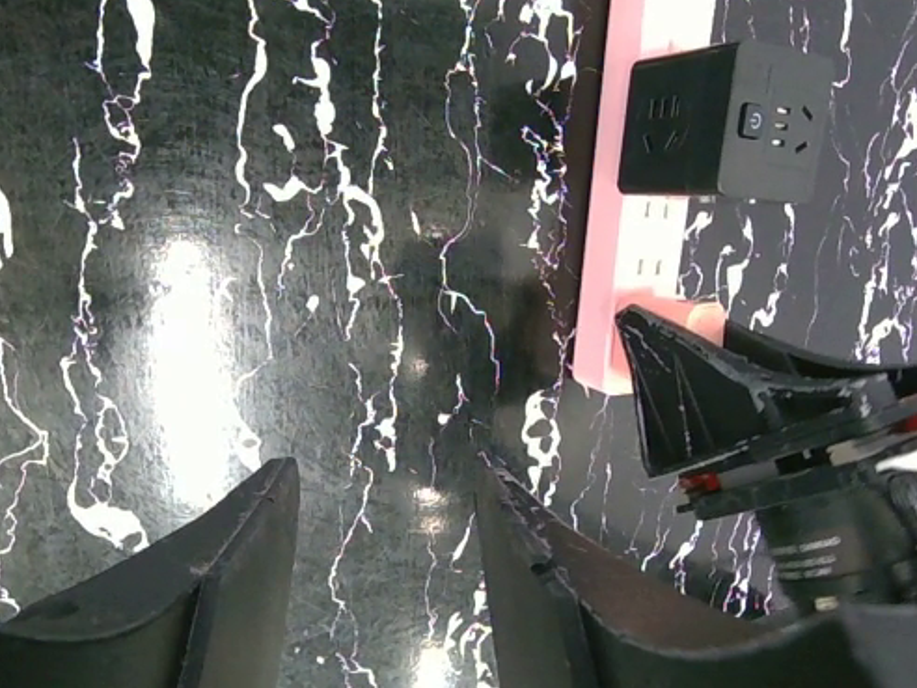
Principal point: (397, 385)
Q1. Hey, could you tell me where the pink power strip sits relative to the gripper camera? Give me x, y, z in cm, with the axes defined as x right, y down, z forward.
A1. (12.0, -17.3, 32.7)

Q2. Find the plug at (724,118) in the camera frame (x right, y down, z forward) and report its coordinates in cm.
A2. (12.8, -10.5, 28.3)

